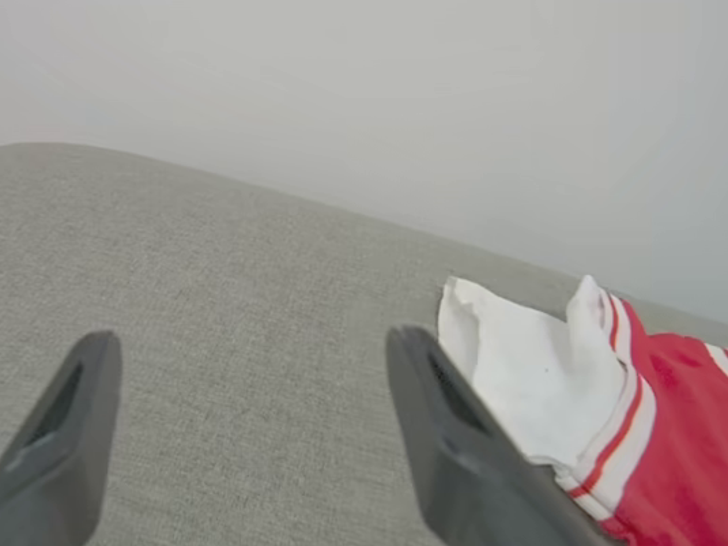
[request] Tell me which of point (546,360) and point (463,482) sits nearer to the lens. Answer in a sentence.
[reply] I'd say point (463,482).
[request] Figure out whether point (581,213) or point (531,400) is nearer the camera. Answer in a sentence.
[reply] That would be point (531,400).
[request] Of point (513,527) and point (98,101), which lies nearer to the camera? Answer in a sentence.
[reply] Point (513,527) is closest.
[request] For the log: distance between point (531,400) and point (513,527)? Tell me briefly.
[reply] Roughly 10.6 inches in a straight line.
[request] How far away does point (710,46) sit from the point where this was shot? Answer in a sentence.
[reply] It's 21.7 inches away.
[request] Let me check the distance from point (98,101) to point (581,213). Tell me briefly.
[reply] ~18.1 inches
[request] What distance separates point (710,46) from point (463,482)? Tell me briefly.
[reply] approx 22.4 inches
